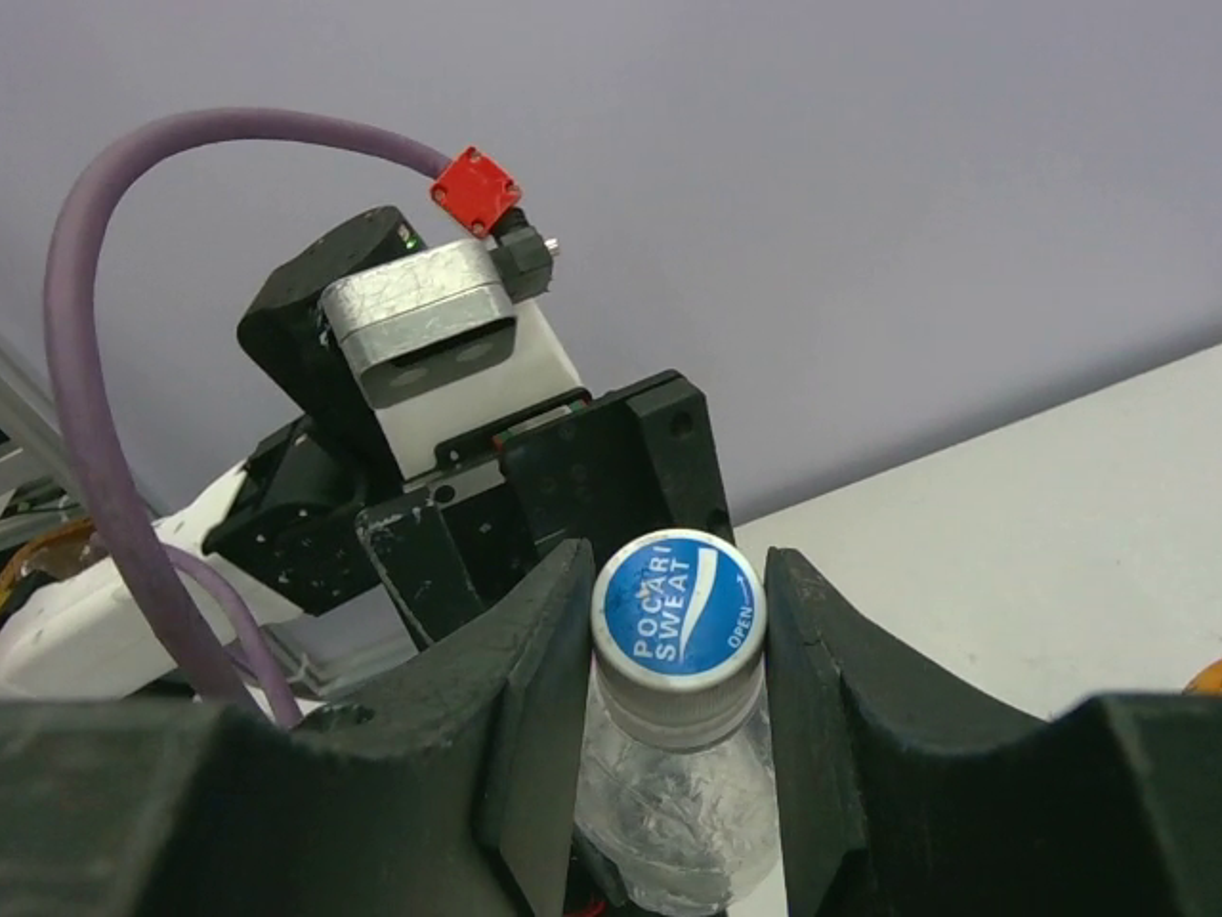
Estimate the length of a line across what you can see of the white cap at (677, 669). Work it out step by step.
Actual size ≈ 3.7 cm
Edges: (677, 530), (677, 749)
Size in the image = 749 - 530 = 219 px
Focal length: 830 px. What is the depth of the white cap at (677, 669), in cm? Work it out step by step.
Distance = focal length · actual size / size in the image = 830 · 3.7 / 219 = 14.0 cm
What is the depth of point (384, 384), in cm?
21.7
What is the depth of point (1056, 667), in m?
0.63
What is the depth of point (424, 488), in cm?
22.7
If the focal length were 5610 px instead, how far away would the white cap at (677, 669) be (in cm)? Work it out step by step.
Distance = focal length · actual size / size in the image = 5610 · 3.7 / 219 = 94.8 cm
